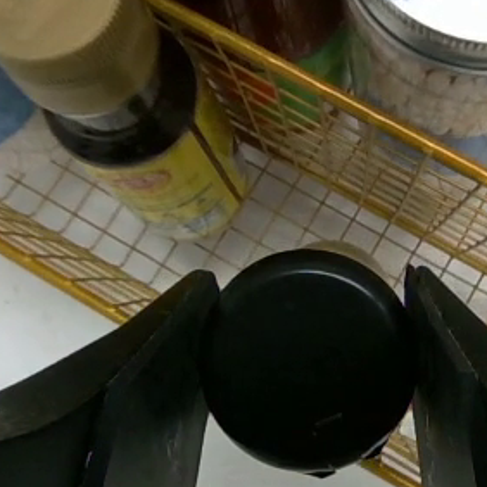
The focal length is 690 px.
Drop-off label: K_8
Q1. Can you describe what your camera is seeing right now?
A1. My black gripper is around an item with a round black lid, over a gold wire basket that holds a bottle with a yellow label and a tan cap, with more containers beyond it.

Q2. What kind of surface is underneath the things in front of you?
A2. A white surface

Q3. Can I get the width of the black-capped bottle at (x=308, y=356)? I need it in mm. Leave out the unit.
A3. 39

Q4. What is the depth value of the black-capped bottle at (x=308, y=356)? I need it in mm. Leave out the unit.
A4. 124

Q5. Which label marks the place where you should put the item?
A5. K_8

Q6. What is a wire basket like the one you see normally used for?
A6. It is used for storing and organising items.

